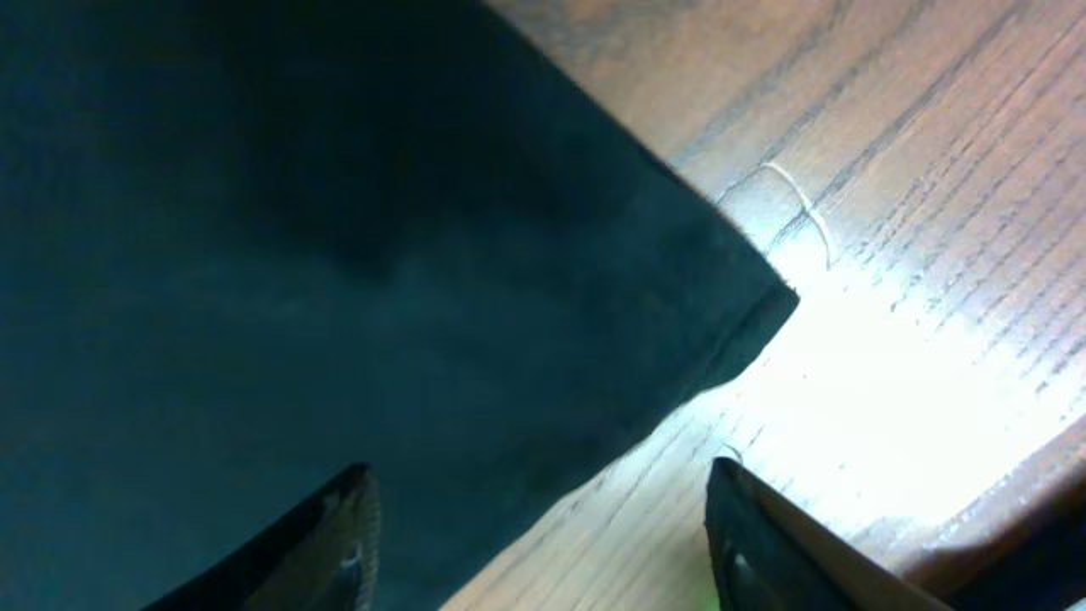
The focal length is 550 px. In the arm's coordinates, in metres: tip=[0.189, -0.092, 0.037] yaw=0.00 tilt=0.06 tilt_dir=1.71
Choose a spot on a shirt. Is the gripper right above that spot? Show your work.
Shirt: pixel (745, 314)
Spot straight below the gripper: (540, 366)
Error right in the image: about 0.051 m
Error up in the image: about 0.015 m
Image right, in the arm's axes = (cos(yaw), sin(yaw)) = (cos(0.00), sin(0.00)) = (1.000, 0.000)
Image up, in the arm's axes = (-sin(yaw), cos(yaw)) = (0.000, 1.000)
Move = error right * image right + error up * image up = 0.051 * (1.000, 0.000) + 0.015 * (0.000, 1.000) = (0.051, 0.015) m
Goal = tip + move = (0.189, -0.092) + (0.051, 0.015) = (0.240, -0.077) m
Length of the move = sqrt(0.051^2 + 0.015^2) = 0.053 m
Lined up (within 0.02 m)? 0.053 >= 0.02, so no
